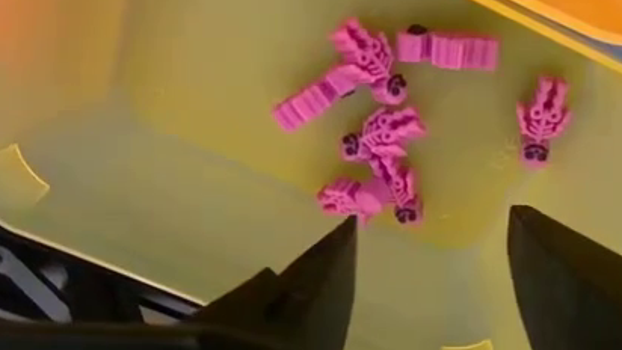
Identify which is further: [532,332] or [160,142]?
[160,142]

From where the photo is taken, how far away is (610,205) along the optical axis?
13.7 cm

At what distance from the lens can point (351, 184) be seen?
0.195 m

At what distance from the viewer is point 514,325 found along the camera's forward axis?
16.8cm

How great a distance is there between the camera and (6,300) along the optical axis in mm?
275

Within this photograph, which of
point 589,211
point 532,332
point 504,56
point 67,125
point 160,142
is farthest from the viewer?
point 160,142

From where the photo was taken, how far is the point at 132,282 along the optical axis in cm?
25.1

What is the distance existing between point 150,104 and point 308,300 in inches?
6.46

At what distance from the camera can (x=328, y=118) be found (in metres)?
0.196

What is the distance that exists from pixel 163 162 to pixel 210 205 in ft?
0.088

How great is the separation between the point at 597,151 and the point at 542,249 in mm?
93

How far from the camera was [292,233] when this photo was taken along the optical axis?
0.206 meters

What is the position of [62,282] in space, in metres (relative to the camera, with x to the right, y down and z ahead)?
(-0.112, 0.049, 0.242)

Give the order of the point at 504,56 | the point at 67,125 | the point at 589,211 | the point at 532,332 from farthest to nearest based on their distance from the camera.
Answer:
the point at 67,125 → the point at 504,56 → the point at 589,211 → the point at 532,332

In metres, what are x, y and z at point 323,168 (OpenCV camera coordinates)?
(0.006, -0.003, 0.209)

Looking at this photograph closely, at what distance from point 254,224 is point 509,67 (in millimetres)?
117

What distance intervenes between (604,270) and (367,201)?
0.124m

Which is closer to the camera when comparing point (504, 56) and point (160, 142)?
point (504, 56)

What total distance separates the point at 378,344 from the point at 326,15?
12.2 centimetres

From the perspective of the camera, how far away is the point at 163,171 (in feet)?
0.672

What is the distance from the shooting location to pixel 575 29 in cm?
10.3

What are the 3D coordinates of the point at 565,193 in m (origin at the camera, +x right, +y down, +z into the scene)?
(0.090, 0.007, 0.163)

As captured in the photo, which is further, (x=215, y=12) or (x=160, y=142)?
(x=160, y=142)
